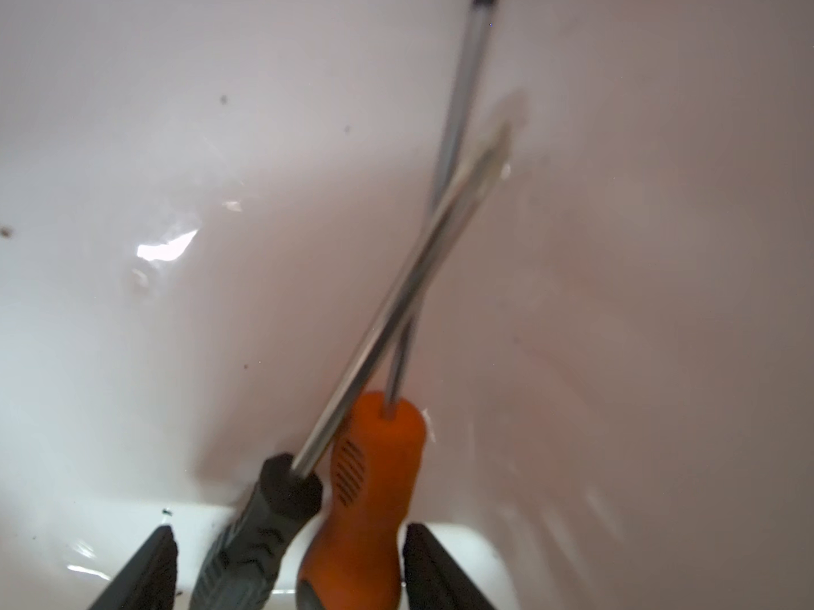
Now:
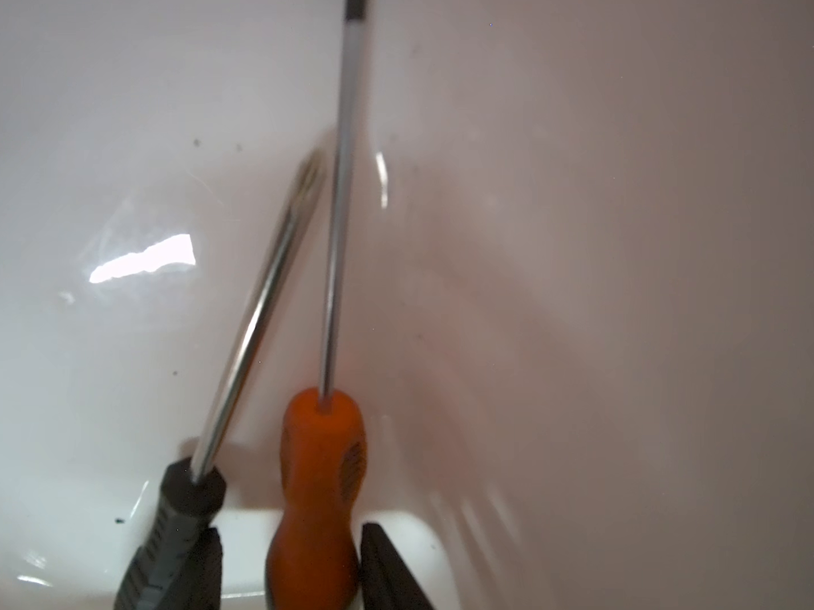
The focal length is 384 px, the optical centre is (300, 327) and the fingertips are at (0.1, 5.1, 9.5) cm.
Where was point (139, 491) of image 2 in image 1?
[189, 484]
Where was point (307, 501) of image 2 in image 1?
[367, 509]
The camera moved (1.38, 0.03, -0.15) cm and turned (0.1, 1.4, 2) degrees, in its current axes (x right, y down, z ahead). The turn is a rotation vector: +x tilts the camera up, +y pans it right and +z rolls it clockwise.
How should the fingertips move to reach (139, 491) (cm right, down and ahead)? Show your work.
Match in image 1: (189, 484)
Lens distortion: small
With the camera's turn undone = (189, 484) rotated by (-0.1, -1.4, -2) degrees = (184, 490)
Disparity in x = 184 - 139 = 45 px
Pixels from centre = 184 - 300 = -116 px
Depth = (focal length * move right - pixels from centre * move ahead) / disparity = (384 * 1.38 - (-116) * (-0.15)) / 45 = (529.92 - 17.4) / 45 = 512.52 / 45 = 11.4 cm
Right of the camera ~ -4.8 cm
Down from the camera ~ 4.6 cm
Offset = (right, down, depth) - fingertips = (-4.8, 4.6, 11.4) - (0.1, 5.1, 9.5) = (-4.9, -0.5, 1.9) cm
Would the fingertips close on that exact spot? no
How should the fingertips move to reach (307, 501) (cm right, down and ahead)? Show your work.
Match in image 1: (367, 509)
Lens distortion: small
With the camera's turn undone = (367, 509) rotated by (-0.1, -1.4, -2) degrees = (364, 507)
Disparity in x = 364 - 307 = 57 px
Pixels from centre = 364 - 300 = 64 px
Depth = (focal length * move right - pixels from centre * move ahead) / disparity = (384 * 1.38 - 64 * (-0.15)) / 57 = (529.92 - (-9.6)) / 57 = 539.52 / 57 = 9.5 cm
Right of the camera ~ 0.2 cm
Down from the camera ~ 4.0 cm
Offset = (right, down, depth) - fingertips = (0.2, 4.0, 9.5) - (0.1, 5.1, 9.5) = (0.1, -1.1, 0.0) cm
Would the fingertips close on that exact spot? yes
